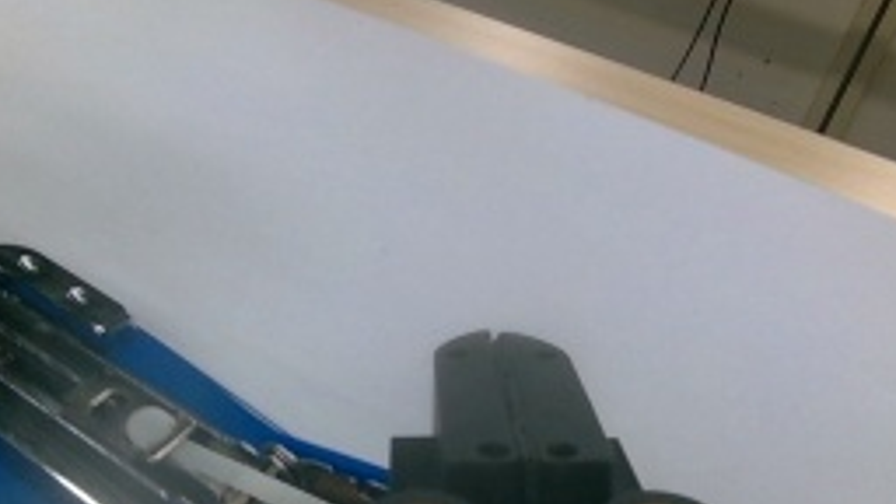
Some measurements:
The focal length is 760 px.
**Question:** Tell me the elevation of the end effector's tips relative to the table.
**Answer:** About 4.9cm.

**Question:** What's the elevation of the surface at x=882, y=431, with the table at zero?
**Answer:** About 0.0cm.

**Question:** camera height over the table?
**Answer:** About 12.9cm.

